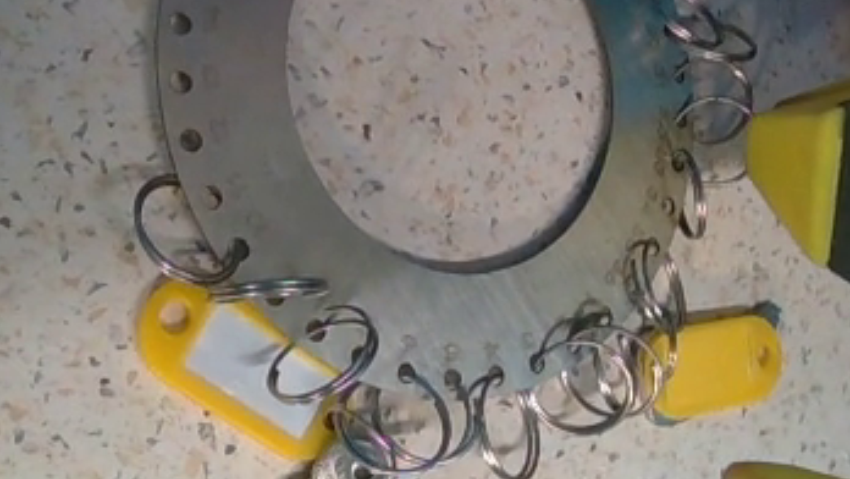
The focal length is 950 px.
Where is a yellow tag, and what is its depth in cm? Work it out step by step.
Pixel: (731, 355)
Edge pixels: (707, 321), (723, 410)
Span in the image = sqrt((723 - 707)**2 + (410 - 321)**2) = 90 px
True span ~ 2.3 cm
Distance = focal length * true span / span in the image = 950 * 2.3 / 90 = 24.3 cm
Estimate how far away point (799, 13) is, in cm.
26.9
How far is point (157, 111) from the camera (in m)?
0.183
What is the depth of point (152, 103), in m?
0.183
